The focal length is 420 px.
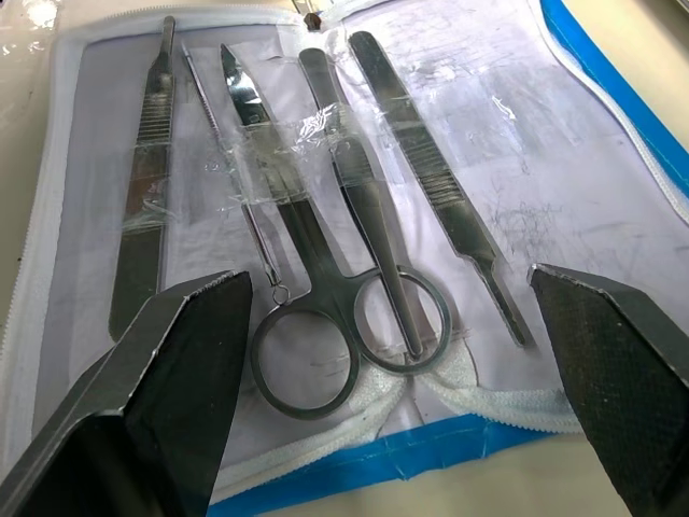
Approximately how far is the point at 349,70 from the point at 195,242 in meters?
0.08

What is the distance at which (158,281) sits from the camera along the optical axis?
0.11 meters

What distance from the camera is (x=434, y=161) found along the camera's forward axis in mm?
128

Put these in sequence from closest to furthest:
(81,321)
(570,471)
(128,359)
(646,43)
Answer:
(128,359)
(570,471)
(81,321)
(646,43)

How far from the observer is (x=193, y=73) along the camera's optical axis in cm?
15.5

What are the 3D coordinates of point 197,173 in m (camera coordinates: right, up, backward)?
(-0.045, 0.025, -0.132)

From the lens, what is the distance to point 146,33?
170 mm

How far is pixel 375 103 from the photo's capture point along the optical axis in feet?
0.47

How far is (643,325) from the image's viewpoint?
0.07 m

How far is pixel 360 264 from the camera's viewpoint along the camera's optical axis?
0.11 metres

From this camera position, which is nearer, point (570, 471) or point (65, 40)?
point (570, 471)

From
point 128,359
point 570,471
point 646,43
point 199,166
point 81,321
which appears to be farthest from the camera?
point 646,43

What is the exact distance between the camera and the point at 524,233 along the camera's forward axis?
0.11 meters

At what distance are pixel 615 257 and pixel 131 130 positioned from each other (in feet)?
0.50

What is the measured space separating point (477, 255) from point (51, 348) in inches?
4.32

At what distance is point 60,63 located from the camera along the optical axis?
0.16m

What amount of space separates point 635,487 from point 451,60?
0.442 ft

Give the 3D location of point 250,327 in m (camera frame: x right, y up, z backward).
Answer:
(-0.023, -0.018, -0.105)

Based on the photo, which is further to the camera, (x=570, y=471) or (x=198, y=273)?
(x=198, y=273)

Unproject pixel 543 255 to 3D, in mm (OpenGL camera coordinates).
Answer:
(52, 0, -109)

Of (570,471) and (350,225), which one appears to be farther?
(350,225)

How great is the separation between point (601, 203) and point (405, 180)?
0.05 meters

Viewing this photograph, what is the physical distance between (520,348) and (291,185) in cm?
7.6
